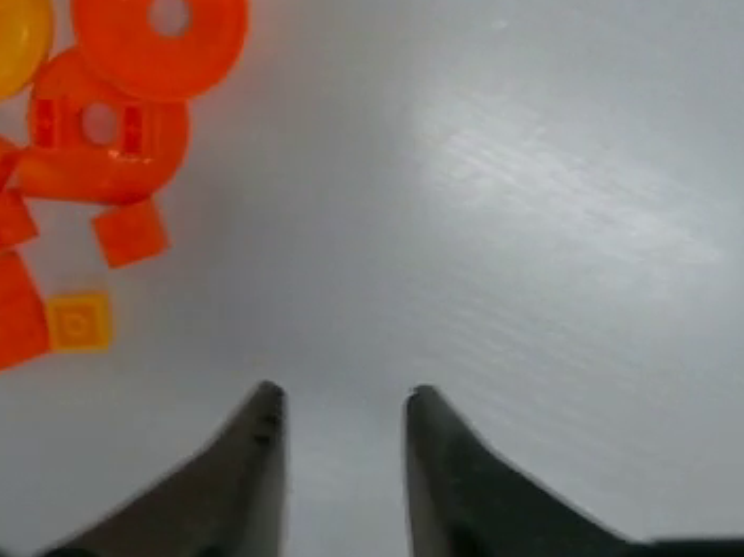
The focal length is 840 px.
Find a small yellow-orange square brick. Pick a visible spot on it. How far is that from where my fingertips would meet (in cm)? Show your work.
Where the fingertips would meet: pixel (344, 405), depth ~ 14.9 cm
Small yellow-orange square brick: pixel (79, 316), depth ~ 24.6 cm
Forward = object depth - fingertip depth = 24.6 - 14.9 = 9.7 cm
Right of the fingertips ~ -8.0 cm
Down from the fingertips ~ -1.1 cm
Straight-line distance = sqrt(forward**2 + right**2 + down**2) = sqrt(9.7**2 + (-8.0)**2 + (-1.1)**2) = 12.6 cm
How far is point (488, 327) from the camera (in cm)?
25.7
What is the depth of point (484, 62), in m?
0.240
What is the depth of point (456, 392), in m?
0.261
